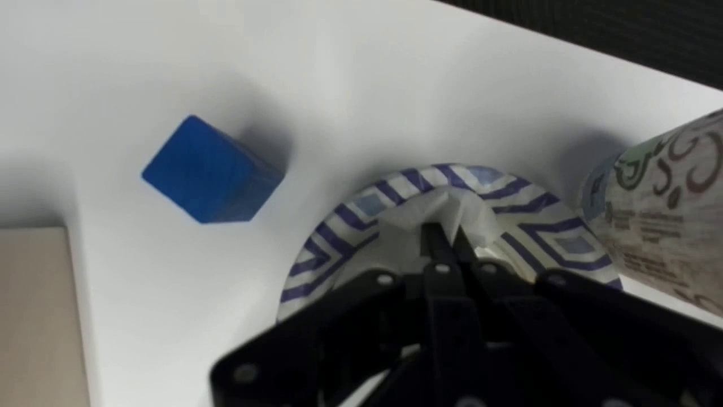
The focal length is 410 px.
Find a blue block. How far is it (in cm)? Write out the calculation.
Location: (204, 171)
Opposite edges: (185, 210), (237, 143)
Size in the image = sqrt((237 - 185)^2 + (210 - 143)^2) = 85 px
True size: about 3.1 cm
Distance = focal length * true size / size in the image = 410 * 3.1 / 85 = 15.0 cm
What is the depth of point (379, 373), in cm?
11.7
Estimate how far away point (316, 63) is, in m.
0.219
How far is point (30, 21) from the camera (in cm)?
21.9
